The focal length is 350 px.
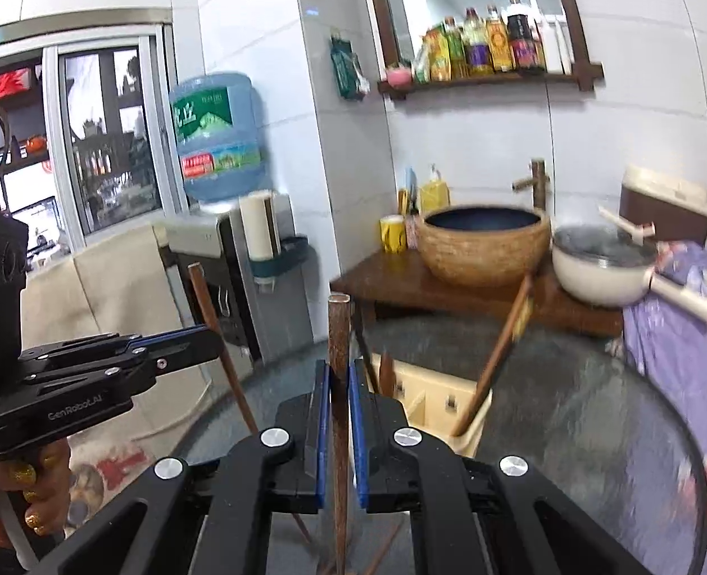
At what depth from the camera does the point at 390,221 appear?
115.9 centimetres

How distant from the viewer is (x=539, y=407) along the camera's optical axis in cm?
44.4

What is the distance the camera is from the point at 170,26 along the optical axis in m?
0.869

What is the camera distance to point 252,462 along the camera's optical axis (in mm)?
67

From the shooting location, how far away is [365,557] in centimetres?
28.3

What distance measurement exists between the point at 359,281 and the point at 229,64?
2.882 feet

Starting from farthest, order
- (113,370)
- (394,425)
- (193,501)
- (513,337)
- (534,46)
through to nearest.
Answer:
(534,46), (513,337), (113,370), (394,425), (193,501)

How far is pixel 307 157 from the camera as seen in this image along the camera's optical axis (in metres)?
0.962

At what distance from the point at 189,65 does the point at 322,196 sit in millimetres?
762

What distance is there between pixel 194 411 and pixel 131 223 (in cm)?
75.8

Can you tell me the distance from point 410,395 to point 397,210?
3.355 ft

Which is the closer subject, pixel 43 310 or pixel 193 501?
pixel 193 501

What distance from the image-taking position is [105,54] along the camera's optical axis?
74.2 cm

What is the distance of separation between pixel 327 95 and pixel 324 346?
719 millimetres

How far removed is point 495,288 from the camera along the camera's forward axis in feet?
2.648

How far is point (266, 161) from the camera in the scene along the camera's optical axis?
1.054 m

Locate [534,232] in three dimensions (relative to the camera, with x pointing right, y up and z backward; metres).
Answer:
(0.437, 0.129, -0.744)

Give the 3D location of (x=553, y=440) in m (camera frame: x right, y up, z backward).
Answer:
(0.274, -0.207, -0.380)

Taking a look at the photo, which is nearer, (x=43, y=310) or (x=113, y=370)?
(x=113, y=370)

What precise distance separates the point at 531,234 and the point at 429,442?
797mm

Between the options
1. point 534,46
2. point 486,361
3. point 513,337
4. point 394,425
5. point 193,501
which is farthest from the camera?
point 534,46

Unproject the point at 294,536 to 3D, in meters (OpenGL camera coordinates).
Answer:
(-0.063, -0.283, -0.315)

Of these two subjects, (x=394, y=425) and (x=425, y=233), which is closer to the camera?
(x=394, y=425)
